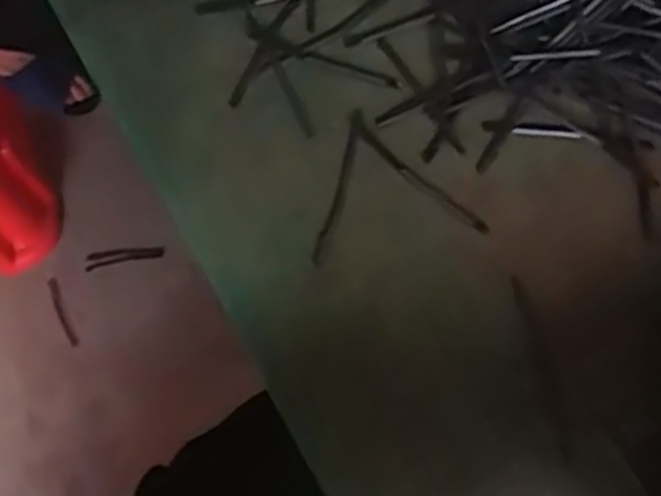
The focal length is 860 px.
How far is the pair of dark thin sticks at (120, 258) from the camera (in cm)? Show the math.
Edge pixels: (86, 264), (165, 249)
Actual size ≈ 10.4 cm
Size in the image = √((165 − 86)² + (264 − 249)²) = 80 px
Depth = focal length × actual size ÷ size in the image = 860 × 10.4 ÷ 80 = 111.8 cm
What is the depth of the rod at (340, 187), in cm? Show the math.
Edge pixels: (361, 112), (318, 264)
Actual size ≈ 8.8 cm
Size in the image = √((361 − 318)² + (264 − 112)²) = 158 px
Depth = focal length × actual size ÷ size in the image = 860 × 8.8 ÷ 158 = 47.9 cm
